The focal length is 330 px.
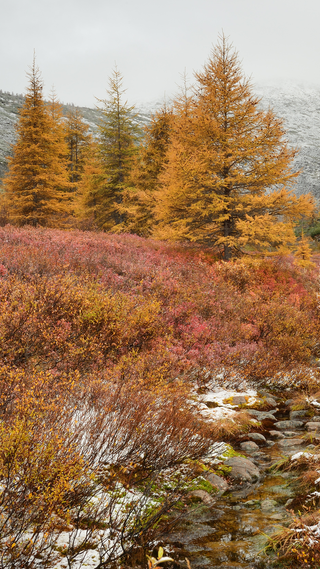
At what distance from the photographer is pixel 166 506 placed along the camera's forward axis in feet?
9.93

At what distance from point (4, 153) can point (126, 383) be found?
220 feet

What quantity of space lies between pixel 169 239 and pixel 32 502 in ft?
41.1

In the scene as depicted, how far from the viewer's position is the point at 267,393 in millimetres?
7348

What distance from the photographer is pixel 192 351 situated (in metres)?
6.90

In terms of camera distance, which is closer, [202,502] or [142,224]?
[202,502]

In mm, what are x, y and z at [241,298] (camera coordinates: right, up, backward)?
(2482, -436, -9917)

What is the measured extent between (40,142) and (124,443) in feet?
64.0

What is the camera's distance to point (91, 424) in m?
3.36

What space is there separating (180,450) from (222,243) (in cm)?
1089

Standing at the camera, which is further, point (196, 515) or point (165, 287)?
point (165, 287)

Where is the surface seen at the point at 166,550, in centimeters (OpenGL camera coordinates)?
(5, -232, -285)

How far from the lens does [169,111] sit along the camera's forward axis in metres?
20.4

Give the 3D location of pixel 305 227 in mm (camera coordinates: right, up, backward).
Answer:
(22535, 8877, -50774)

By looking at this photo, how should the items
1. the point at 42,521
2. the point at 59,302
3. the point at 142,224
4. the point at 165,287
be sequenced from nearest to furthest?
the point at 42,521 < the point at 59,302 < the point at 165,287 < the point at 142,224

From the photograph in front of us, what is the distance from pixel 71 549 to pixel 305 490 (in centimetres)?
269

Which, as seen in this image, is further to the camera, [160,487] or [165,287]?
[165,287]

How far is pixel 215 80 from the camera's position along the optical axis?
13312 millimetres

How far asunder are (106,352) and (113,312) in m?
0.78

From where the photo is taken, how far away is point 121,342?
20.1 feet

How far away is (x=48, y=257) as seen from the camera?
8499 mm

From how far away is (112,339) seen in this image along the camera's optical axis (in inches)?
241

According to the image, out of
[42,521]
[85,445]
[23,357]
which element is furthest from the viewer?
[23,357]
